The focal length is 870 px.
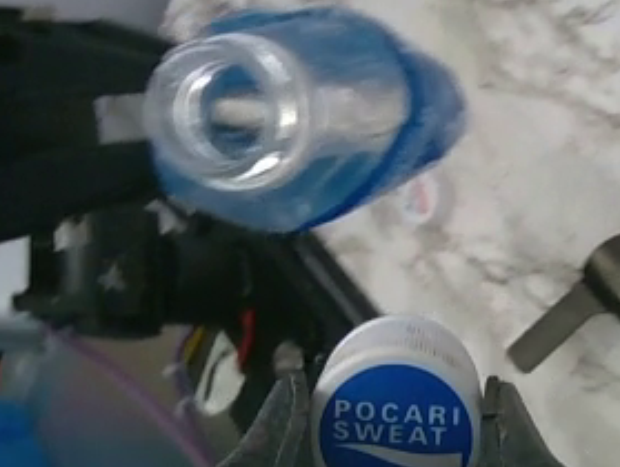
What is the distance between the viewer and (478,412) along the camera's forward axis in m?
0.121

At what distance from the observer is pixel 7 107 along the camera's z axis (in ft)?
0.828

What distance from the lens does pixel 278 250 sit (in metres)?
0.594

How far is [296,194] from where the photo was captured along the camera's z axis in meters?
0.202

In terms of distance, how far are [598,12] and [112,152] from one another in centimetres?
25.9

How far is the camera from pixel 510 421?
0.115 metres

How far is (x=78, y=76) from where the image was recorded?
25.5 cm

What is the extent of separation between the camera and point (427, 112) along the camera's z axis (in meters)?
0.214

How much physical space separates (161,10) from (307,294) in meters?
0.360

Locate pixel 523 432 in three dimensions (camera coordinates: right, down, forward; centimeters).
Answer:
(2.8, 2.6, 11.0)

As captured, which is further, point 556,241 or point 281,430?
point 556,241

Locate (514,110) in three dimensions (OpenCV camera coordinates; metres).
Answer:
(0.107, -0.064, 0.448)

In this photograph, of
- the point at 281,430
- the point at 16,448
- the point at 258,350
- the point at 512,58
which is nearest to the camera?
the point at 281,430

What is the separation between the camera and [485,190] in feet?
1.506

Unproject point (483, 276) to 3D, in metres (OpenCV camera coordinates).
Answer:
(0.092, 0.023, 0.454)

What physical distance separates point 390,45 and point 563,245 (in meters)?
0.236

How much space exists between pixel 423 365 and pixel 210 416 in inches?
21.49

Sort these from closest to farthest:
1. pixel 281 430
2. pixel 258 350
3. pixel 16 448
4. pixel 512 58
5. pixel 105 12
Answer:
pixel 281 430
pixel 512 58
pixel 258 350
pixel 105 12
pixel 16 448

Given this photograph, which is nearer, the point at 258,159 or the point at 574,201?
the point at 258,159

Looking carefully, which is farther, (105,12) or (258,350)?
(105,12)

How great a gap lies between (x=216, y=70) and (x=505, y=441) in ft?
0.330

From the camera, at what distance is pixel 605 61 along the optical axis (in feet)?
1.329

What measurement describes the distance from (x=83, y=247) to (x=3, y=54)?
284 millimetres
